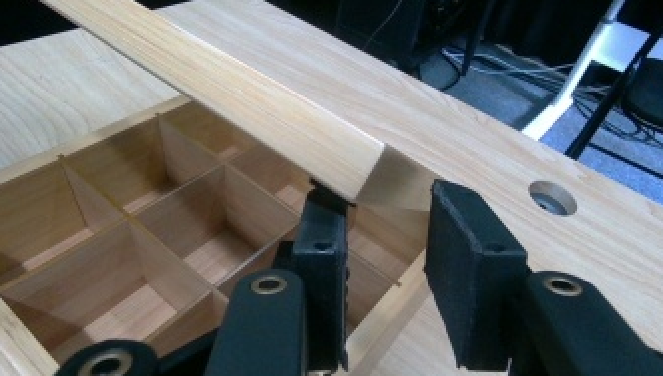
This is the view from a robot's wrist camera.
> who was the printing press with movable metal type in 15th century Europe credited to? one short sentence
It is credited to Johannes Gutenberg.
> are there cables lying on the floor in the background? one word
yes
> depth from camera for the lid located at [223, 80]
About 93 millimetres.
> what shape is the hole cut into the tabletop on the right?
round
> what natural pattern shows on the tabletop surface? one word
woodgrain
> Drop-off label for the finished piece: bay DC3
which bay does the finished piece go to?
bay DC3
